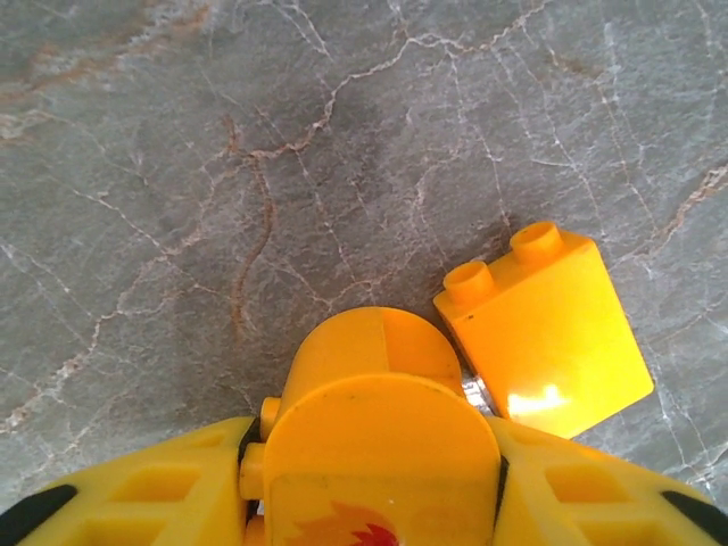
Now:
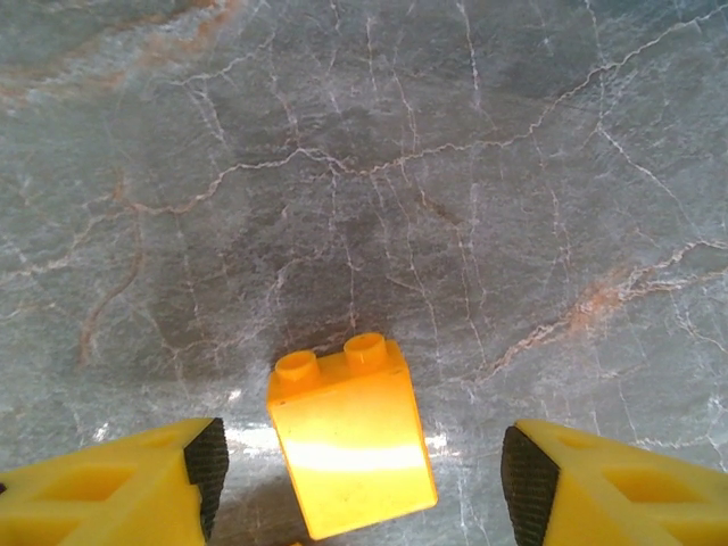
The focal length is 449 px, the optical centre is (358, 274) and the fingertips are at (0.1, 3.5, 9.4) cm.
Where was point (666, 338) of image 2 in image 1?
out of view
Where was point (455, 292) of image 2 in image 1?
[609, 157]
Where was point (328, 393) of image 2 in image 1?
[515, 293]
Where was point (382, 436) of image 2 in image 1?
[584, 326]
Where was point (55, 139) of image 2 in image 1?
[157, 103]
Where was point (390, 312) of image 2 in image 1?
[543, 198]
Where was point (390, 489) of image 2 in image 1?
[604, 384]
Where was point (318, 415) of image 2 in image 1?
[510, 319]
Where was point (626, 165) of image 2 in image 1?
out of view
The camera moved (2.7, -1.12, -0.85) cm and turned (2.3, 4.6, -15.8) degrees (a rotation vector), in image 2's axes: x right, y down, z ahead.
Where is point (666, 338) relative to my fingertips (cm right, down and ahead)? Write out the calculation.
Same point in image 1: out of view, so can't triangulate
Depth by eye: about 12.1 cm
Right of the camera = (x - centre x) * depth / focal length = (666 - 358) * 12.1 / 449 = 8.3 cm
Down from the camera = (y - centre y) * depth / focal length = (338 - 274) * 12.1 / 449 = 1.7 cm
Offset = (right, down, depth) - fingertips = (8.3, 1.7, 12.1) - (0.1, 3.5, 9.4) = (8.2, -1.8, 2.7) cm
Is that point where the fingertips would close? no
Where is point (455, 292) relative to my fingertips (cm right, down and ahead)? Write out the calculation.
Same point in image 1: (609, 157)
Lens distortion: small
Without the rotation = (609, 157) rotated by (-2.3, -4.6, 15.8) degrees = (581, 244)
Disparity in x = 581 - 455 = 126 px
Pixels from centre = 581 - 358 = 223 px
Depth = (focal length * move right - pixels from centre * move ahead) / disparity = (449 * 2.7 - 223 * (-0.85)) / 126 = (1212.3 - (-189.55)) / 126 = 1401.85 / 126 = 11.1 cm
Right of the camera = (x - centre x) * depth / focal length = (455 - 358) * 11.1 / 449 = 2.4 cm
Down from the camera = (y - centre y) * depth / focal length = (292 - 274) * 11.1 / 449 = 0.4 cm
Offset = (right, down, depth) - fingertips = (2.4, 0.4, 11.1) - (0.1, 3.5, 9.4) = (2.3, -3.1, 1.7) cm
Is that point where the fingertips would close? no
